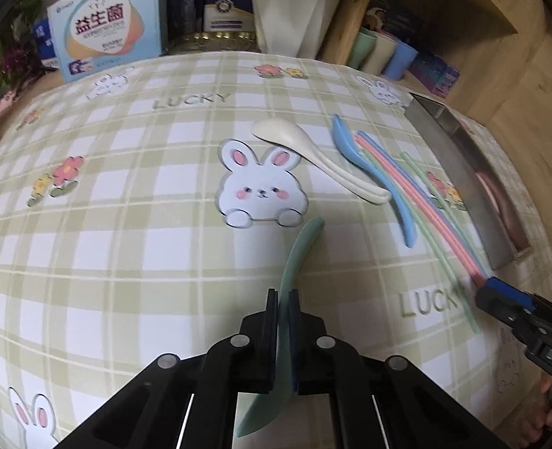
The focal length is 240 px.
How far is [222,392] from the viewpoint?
0.05 m

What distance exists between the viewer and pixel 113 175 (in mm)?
174

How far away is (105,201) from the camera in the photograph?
0.16 m

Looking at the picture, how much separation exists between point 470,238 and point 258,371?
0.27 m

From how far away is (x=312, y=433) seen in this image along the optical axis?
0.341ft

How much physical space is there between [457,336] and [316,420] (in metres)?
0.14

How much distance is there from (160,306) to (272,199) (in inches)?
4.50

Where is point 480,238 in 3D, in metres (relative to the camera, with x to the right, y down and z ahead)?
(0.252, 0.014, 0.209)

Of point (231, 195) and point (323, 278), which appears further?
point (231, 195)

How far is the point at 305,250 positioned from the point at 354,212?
65mm

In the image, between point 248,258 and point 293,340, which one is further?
point 248,258

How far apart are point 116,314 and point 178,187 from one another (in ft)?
0.35

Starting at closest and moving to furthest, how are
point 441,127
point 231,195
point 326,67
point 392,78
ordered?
point 231,195 < point 441,127 < point 326,67 < point 392,78

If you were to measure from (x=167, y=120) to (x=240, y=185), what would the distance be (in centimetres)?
12.3

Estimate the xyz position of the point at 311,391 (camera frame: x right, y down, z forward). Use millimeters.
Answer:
(12, 55, 63)

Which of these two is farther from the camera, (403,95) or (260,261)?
(403,95)

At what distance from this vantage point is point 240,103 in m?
0.24

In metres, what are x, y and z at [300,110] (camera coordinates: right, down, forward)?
(0.028, -0.134, 0.254)

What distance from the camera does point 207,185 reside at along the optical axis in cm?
18.2

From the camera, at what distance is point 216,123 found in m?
0.22

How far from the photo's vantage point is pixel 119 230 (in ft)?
0.50

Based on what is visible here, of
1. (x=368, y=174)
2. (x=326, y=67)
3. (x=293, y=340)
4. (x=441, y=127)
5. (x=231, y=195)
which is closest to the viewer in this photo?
(x=293, y=340)

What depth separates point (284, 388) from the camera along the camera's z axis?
95 mm
